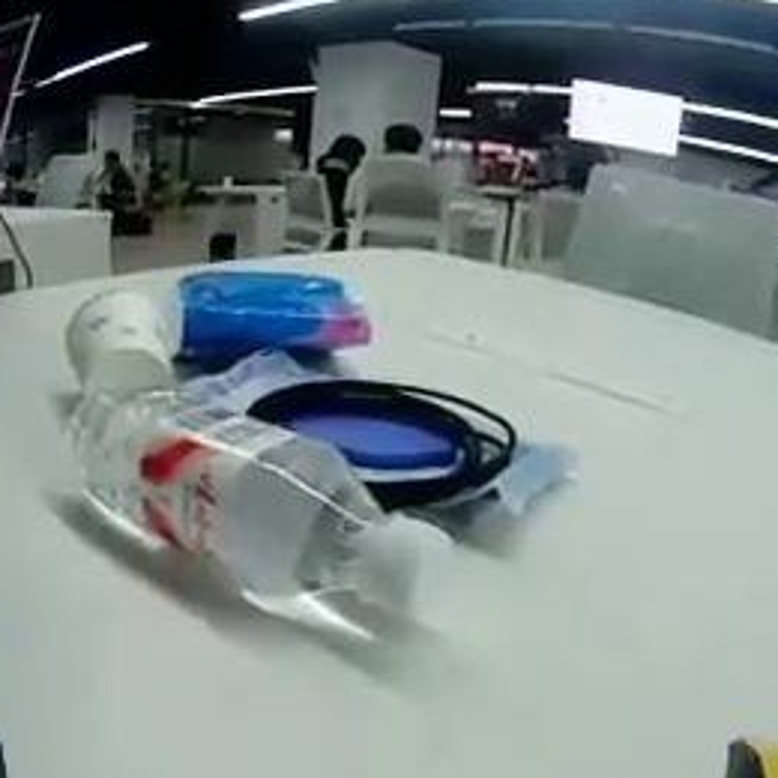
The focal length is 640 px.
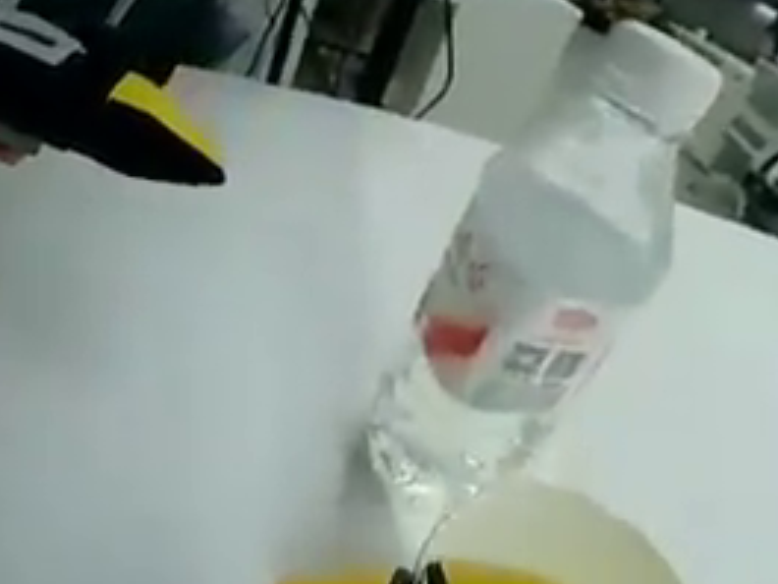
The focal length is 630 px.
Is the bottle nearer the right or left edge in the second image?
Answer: Right
